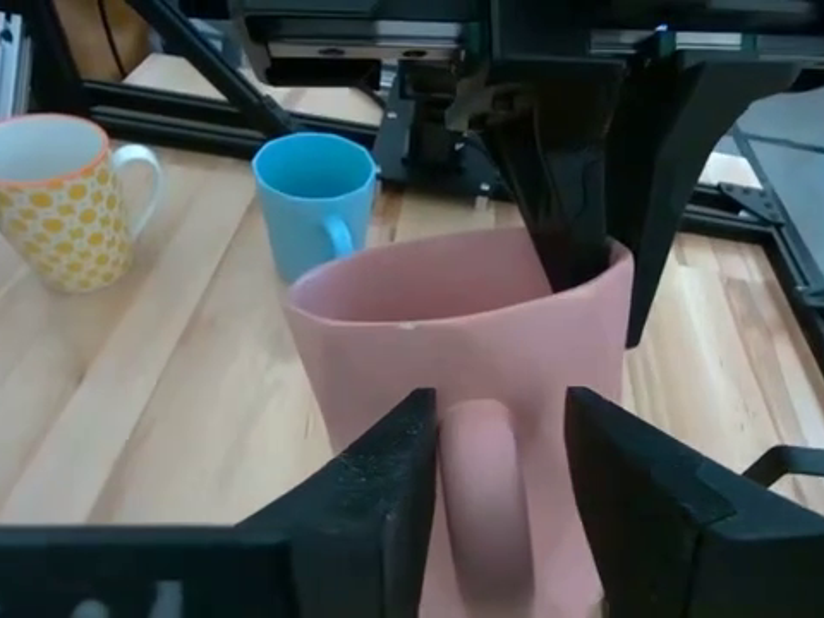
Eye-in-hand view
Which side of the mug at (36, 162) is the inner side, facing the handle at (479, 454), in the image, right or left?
Right
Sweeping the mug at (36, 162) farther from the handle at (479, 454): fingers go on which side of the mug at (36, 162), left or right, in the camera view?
Right
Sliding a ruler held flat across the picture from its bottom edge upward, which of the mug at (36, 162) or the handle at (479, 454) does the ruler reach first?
The handle
